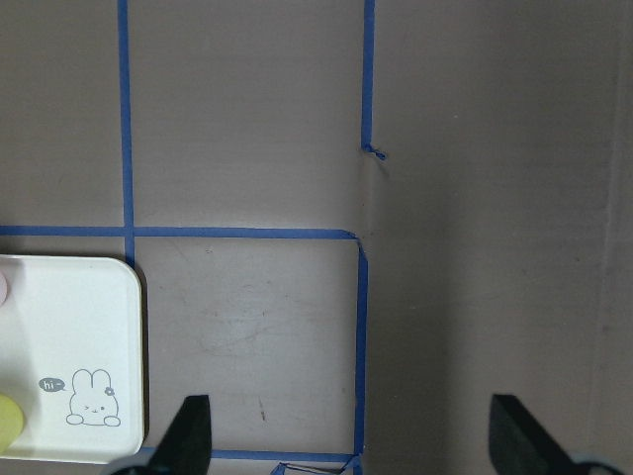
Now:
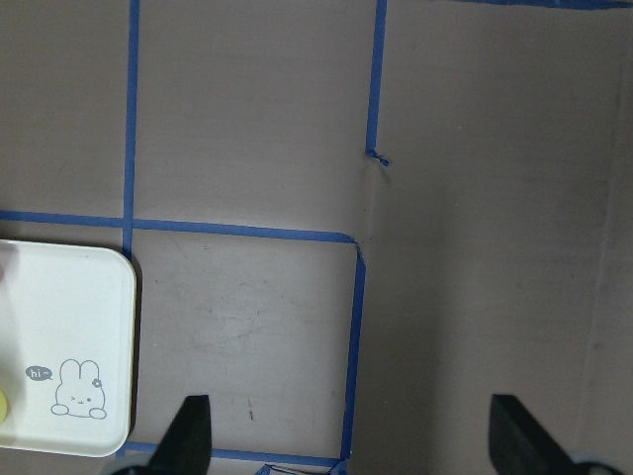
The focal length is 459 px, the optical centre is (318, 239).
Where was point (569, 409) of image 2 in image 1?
[580, 393]
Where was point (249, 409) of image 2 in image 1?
[261, 409]
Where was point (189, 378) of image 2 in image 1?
[199, 382]
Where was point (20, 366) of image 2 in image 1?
[33, 379]
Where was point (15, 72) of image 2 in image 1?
[8, 88]
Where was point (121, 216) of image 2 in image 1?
[122, 224]
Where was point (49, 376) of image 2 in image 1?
[62, 387]
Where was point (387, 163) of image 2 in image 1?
[383, 157]
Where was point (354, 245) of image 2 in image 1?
[355, 241]
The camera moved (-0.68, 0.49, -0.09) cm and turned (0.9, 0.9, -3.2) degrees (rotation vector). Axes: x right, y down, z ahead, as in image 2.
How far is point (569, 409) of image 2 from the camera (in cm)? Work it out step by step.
Match in image 1: (580, 393)
Lens distortion: small
With the camera's turn undone = (580, 393) rotated by (-0.9, -0.9, 3.2) degrees = (563, 414)
Disparity in x = 563 - 569 = -6 px, too small to triangulate
Estimated depth ≈ 47.5 cm
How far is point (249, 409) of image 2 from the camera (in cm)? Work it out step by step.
Match in image 1: (261, 409)
Lens distortion: small
With the camera's turn undone = (261, 409) rotated by (-0.9, -0.9, 3.2) degrees = (244, 414)
Disparity in x = 244 - 249 = -5 px, too small to triangulate
Estimated depth ≈ 48.4 cm
